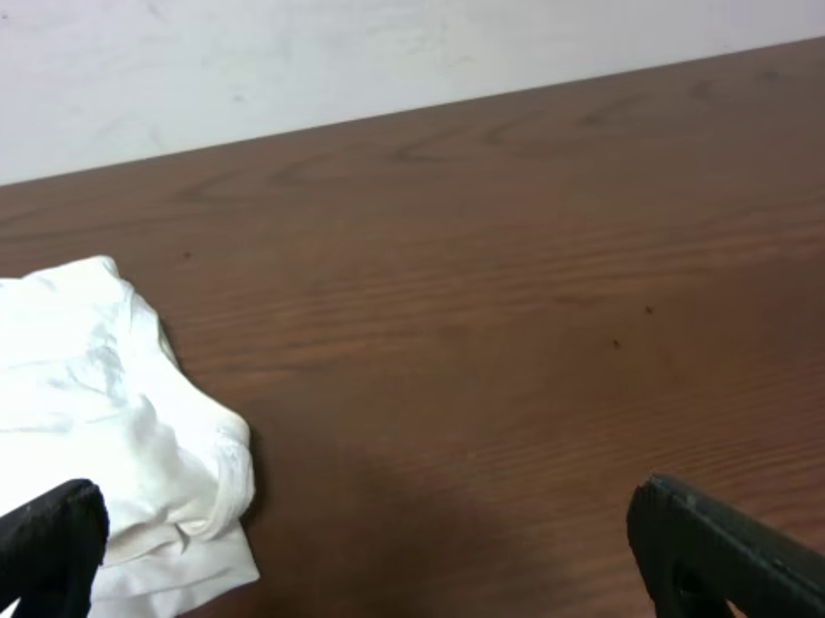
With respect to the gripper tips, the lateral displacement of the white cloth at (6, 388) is 16.1 cm to the left.
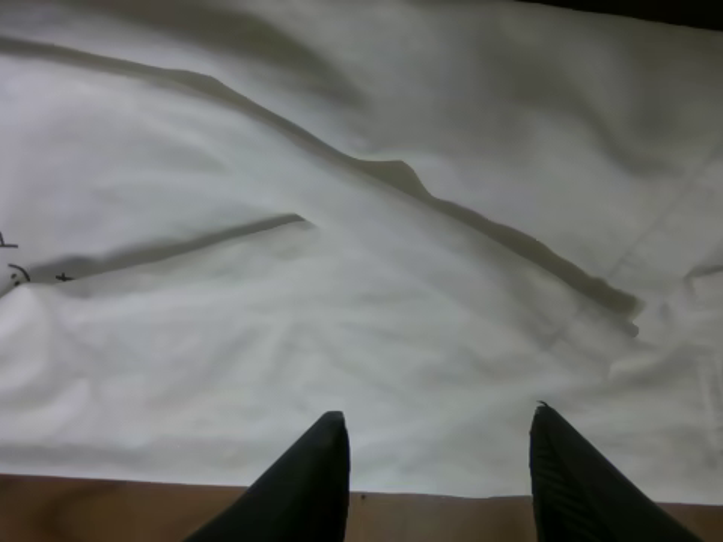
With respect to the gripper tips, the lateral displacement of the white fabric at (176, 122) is 9.3 cm to the left.
